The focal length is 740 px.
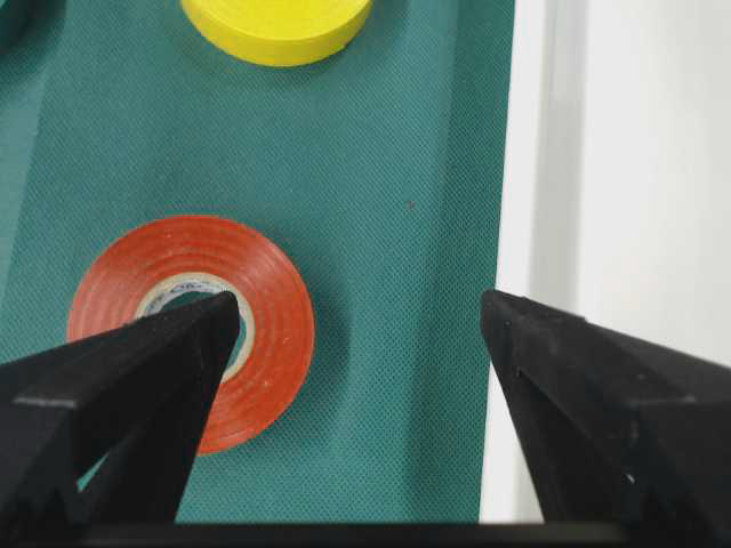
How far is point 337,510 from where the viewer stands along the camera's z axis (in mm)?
240

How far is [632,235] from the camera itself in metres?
0.270

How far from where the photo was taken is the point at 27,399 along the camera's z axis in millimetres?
90

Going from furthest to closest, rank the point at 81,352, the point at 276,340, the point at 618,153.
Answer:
the point at 618,153 → the point at 276,340 → the point at 81,352

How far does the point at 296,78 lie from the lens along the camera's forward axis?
26.8 cm

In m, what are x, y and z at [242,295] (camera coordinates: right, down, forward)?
(-0.037, 0.003, 0.232)

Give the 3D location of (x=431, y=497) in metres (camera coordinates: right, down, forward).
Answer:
(0.023, 0.070, 0.244)

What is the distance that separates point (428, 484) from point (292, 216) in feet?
0.333

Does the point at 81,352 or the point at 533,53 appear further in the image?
the point at 533,53

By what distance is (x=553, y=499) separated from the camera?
0.118m

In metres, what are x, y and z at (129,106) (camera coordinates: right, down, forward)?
(-0.080, -0.062, 0.257)

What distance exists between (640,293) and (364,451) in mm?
114

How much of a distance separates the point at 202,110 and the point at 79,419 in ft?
0.627

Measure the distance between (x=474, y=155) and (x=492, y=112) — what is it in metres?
0.019

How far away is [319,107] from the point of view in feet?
0.875

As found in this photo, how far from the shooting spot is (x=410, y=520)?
24.2cm

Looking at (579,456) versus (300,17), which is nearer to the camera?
(579,456)

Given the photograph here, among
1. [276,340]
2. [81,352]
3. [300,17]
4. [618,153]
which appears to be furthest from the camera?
[618,153]

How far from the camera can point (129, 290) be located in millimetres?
226

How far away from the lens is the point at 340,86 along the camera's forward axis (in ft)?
0.884

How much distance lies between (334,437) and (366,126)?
111mm

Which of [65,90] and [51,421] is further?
[65,90]

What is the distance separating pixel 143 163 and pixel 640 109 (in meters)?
0.184
